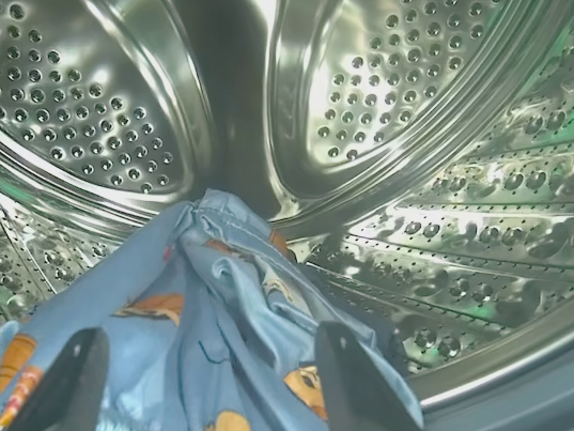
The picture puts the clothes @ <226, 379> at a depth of 160 millimeters.
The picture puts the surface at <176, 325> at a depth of 164 millimeters.
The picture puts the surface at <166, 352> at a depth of 151 millimeters.
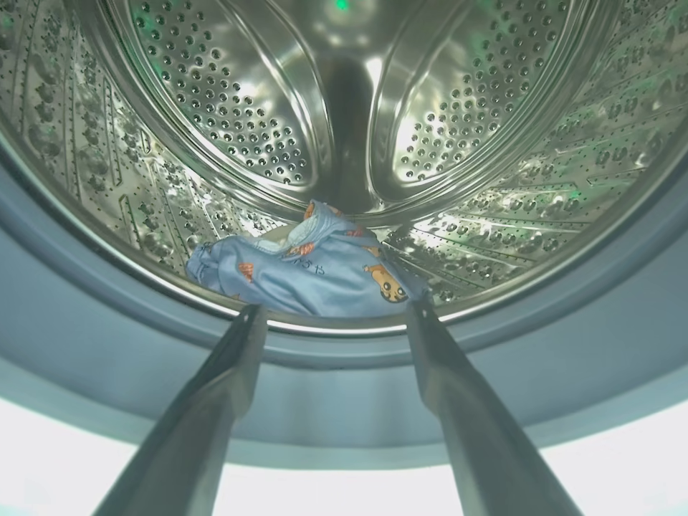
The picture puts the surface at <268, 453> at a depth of 167 millimeters.
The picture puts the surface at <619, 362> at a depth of 153 millimeters.
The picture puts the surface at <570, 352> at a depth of 172 millimeters.
